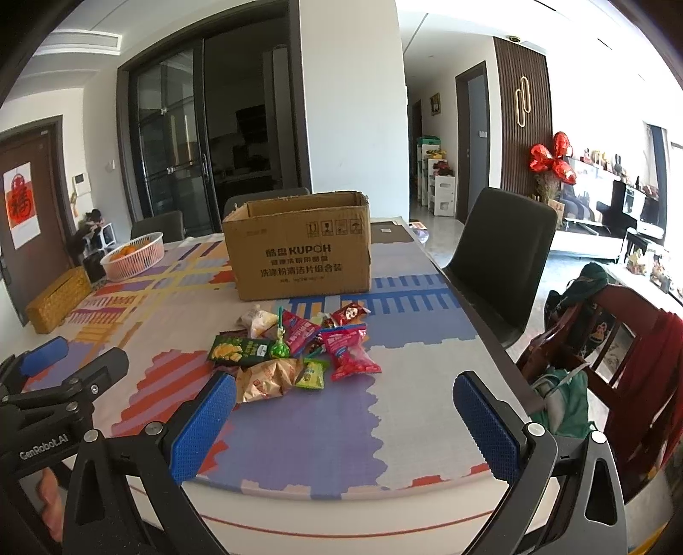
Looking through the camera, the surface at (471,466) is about 18 cm away.
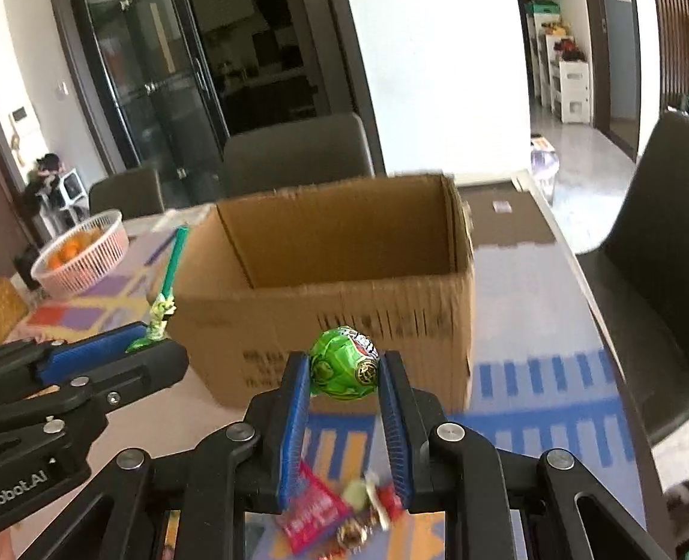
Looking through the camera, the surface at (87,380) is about 10 cm away.
